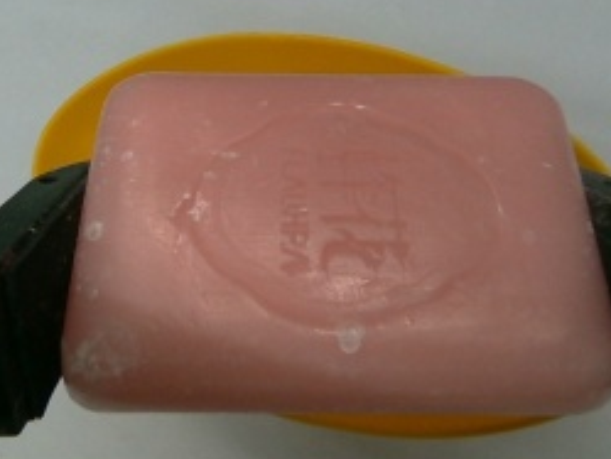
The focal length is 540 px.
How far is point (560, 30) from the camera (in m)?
0.17
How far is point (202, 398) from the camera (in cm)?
6.8
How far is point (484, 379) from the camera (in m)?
0.07
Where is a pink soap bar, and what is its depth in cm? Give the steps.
Position in the image: (337, 256)
Edges: (80, 239), (596, 246)
Apparent size = √((596 − 80)² + (246 − 239)²) = 516 px
Actual size ≈ 7.3 cm
Distance from the camera = focal length × actual size / apparent size = 540 × 7.3 / 516 = 7.6 cm
